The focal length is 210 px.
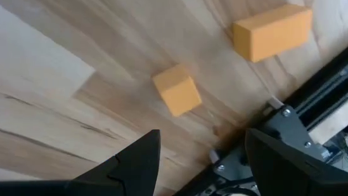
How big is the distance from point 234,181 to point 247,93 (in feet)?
0.424

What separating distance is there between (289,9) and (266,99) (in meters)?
0.113

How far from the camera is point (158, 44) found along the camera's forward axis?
0.178m

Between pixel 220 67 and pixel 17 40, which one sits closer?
pixel 17 40

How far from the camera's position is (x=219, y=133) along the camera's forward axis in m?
0.265

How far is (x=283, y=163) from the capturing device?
69 millimetres

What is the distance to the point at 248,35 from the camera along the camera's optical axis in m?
0.169

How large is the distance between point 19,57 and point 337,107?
0.364 m

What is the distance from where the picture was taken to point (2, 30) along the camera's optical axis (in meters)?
0.142

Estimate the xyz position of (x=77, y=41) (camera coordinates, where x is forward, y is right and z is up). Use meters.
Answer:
(0.159, -0.072, 0.042)

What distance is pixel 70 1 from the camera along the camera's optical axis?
14.4cm

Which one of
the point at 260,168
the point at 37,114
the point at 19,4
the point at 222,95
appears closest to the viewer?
the point at 260,168

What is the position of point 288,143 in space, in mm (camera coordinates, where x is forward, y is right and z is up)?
(275, 160, -63)

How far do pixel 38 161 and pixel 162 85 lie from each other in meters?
0.145

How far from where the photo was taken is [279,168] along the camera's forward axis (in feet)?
0.237

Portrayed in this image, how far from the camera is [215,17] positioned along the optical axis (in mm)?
180

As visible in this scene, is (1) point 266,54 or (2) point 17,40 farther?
(1) point 266,54
